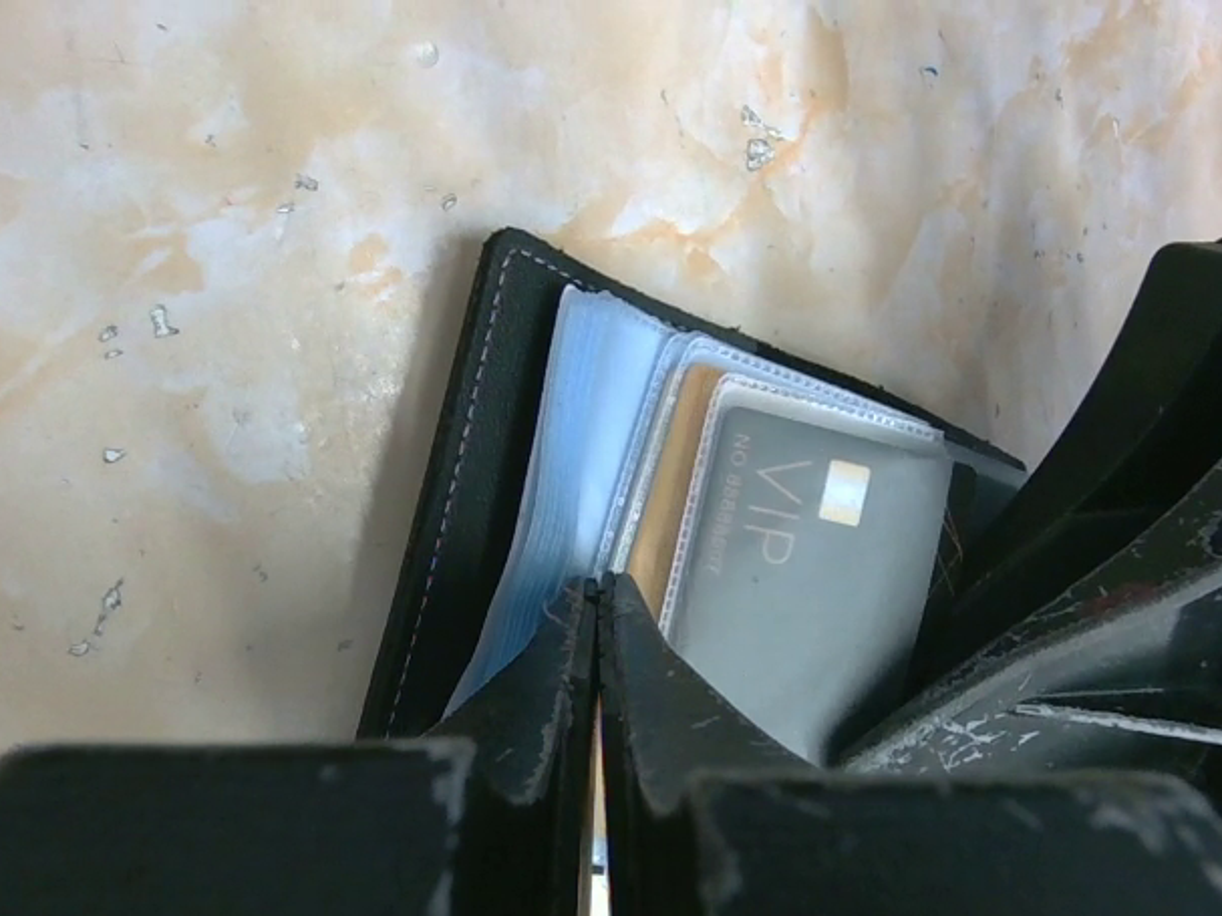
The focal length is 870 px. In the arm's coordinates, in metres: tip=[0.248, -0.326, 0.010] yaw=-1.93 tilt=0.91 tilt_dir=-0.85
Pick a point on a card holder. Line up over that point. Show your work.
Card holder: at (484, 437)
Where the gripper would land: (567, 585)
Offset right in the picture ≈ -0.019 m
Offset up in the picture ≈ 0.027 m
Picture right, in the arm's axes = (cos(yaw), sin(yaw)) = (cos(-1.93), sin(-1.93)) = (-0.352, -0.936)
Picture up, in the arm's axes = (-sin(yaw), cos(yaw)) = (0.936, -0.352)
Move = offset right × picture right + offset up × picture up = -0.019 × (-0.352, -0.936) + 0.027 × (0.936, -0.352) = (0.032, 0.008) m
Target = tip + move = (0.248, -0.326) + (0.032, 0.008) = (0.280, -0.318) m
Distance to move = √(0.032² + 0.008²) = 0.033 m
Lined up already (within 0.02 m)? 0.033 ≥ 0.02, so no
